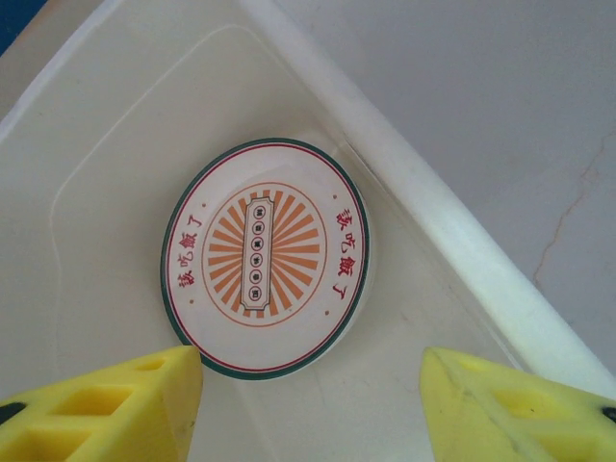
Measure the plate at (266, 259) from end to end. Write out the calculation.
Real size ~ 17.7 cm
Edges: (265, 140), (265, 378)
Apparent size = 378 - 140 = 238 px
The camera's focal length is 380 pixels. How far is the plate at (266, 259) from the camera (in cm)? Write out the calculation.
Distance = focal length * real size / apparent size = 380 * 17.7 / 238 = 28.3 cm
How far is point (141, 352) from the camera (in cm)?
26.6
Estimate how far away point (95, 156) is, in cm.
27.2
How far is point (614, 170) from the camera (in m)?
0.240
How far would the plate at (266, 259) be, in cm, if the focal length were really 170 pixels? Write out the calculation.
Distance = focal length * real size / apparent size = 170 * 17.7 / 238 = 12.6 cm
